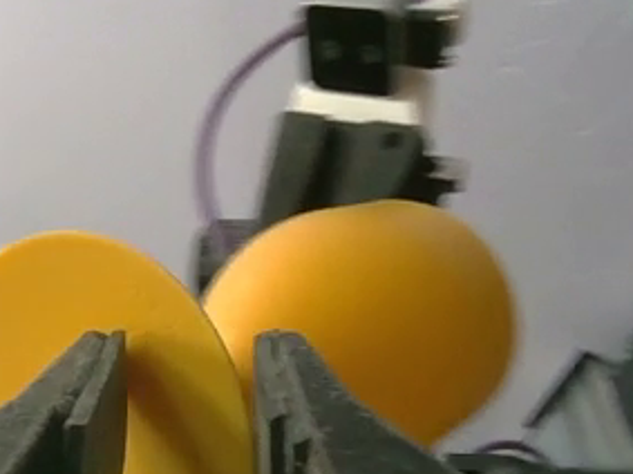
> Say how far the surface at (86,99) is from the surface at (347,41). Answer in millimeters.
About 490 mm
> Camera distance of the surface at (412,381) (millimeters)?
About 244 mm
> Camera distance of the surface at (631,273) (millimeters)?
About 804 mm
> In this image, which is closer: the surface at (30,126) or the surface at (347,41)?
The surface at (347,41)
